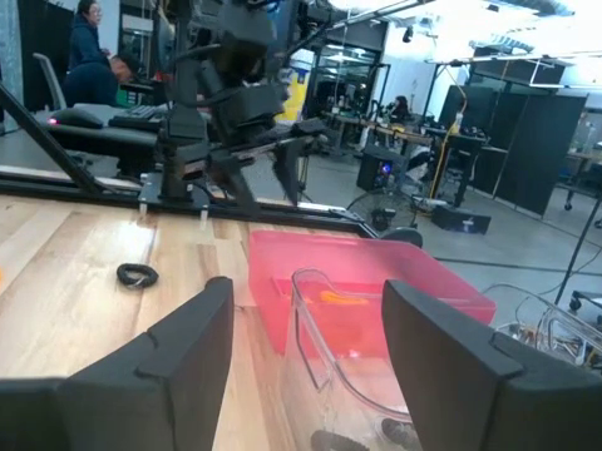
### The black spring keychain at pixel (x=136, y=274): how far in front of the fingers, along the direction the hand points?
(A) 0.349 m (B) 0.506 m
A

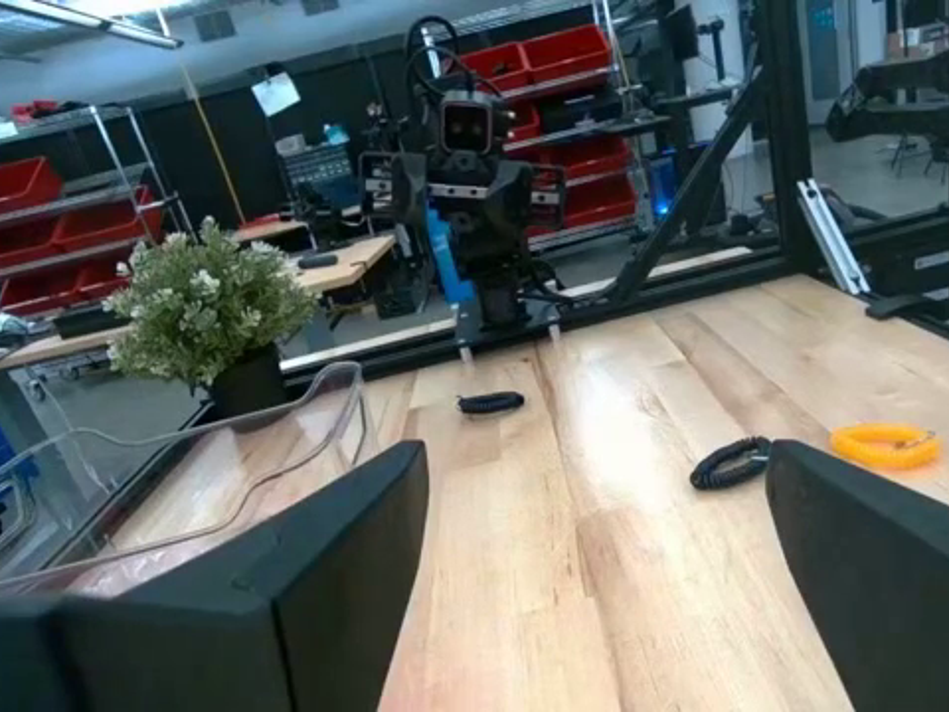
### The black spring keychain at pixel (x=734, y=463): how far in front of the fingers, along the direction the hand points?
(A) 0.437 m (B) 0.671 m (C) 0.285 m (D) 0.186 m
C

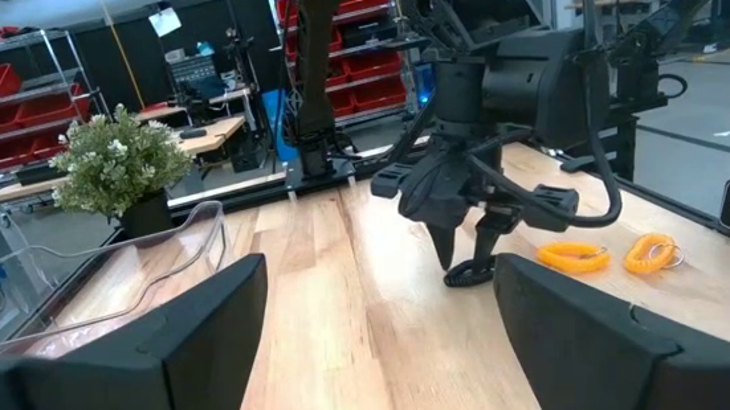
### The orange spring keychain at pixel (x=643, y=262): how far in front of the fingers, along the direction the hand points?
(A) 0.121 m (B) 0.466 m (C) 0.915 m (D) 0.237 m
D

